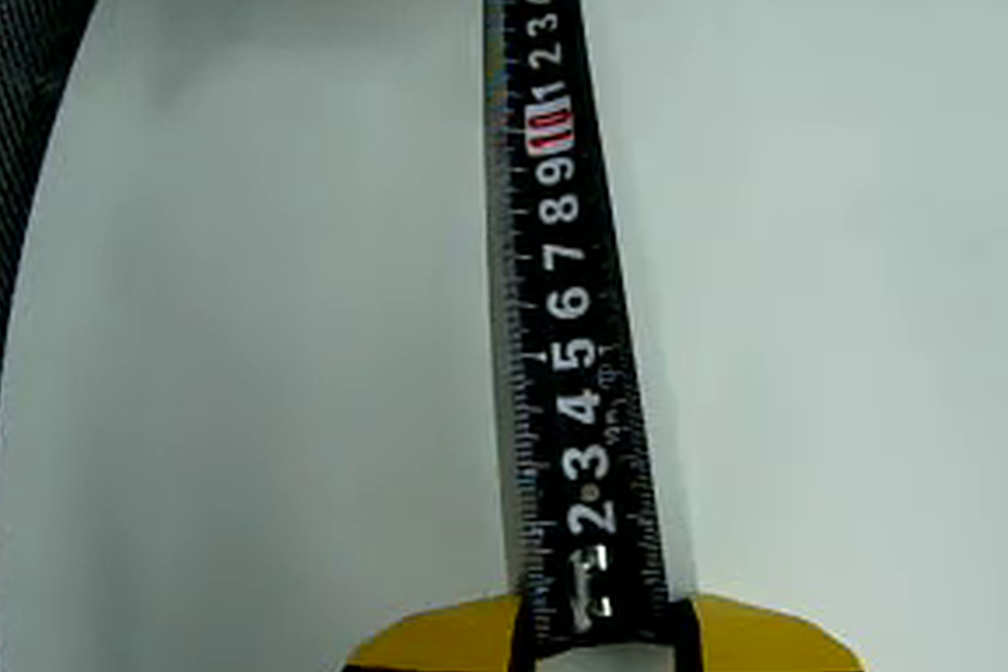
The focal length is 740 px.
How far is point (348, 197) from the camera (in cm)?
16.2
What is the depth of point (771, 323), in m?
0.148
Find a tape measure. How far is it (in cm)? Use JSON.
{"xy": [593, 582], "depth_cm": 10.7}
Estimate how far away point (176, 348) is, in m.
0.147
